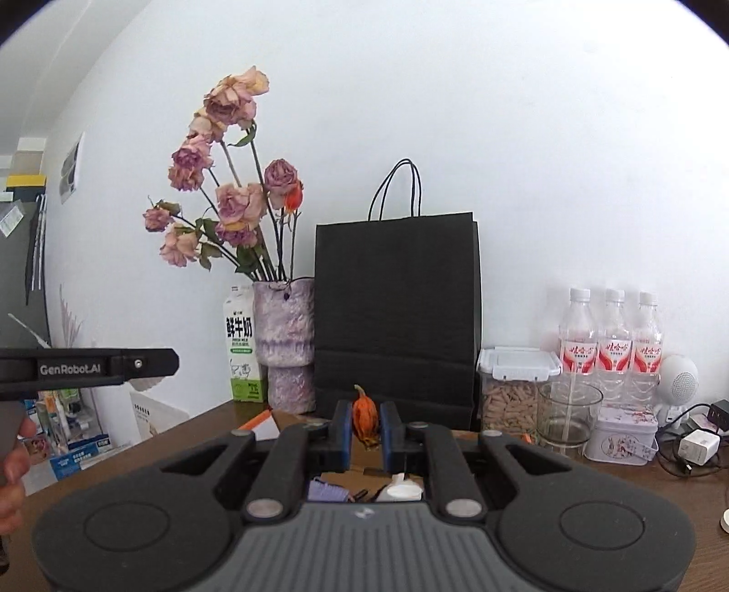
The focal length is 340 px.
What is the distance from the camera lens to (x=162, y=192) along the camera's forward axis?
2.745 ft

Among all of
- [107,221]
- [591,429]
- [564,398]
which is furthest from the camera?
[107,221]

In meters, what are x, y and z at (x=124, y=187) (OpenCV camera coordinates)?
(-0.901, -0.529, 0.943)

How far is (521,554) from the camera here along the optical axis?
0.04 meters

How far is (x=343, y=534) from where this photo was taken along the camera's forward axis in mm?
49

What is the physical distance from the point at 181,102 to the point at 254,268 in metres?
0.75

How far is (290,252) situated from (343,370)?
0.23m

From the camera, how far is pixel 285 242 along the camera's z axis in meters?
0.59

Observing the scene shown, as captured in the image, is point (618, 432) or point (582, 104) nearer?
point (618, 432)

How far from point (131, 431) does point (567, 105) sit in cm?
178.1

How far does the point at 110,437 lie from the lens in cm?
132.6

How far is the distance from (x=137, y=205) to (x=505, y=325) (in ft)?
3.81

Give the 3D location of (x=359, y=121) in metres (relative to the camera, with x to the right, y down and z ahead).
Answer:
(-0.012, -0.398, 0.562)

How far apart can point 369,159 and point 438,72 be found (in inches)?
8.75

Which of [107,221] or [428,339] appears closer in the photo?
[428,339]

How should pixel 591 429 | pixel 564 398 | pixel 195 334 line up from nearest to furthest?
pixel 591 429
pixel 564 398
pixel 195 334

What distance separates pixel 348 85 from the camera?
55.4 centimetres

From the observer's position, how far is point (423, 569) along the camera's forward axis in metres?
0.04

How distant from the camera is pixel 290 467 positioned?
0.07 metres

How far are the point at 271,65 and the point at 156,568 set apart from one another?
3.000ft

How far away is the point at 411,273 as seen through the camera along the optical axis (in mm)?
464

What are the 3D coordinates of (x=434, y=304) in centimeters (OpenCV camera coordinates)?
(9.2, -3.4, 45.2)

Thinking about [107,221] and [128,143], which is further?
[107,221]
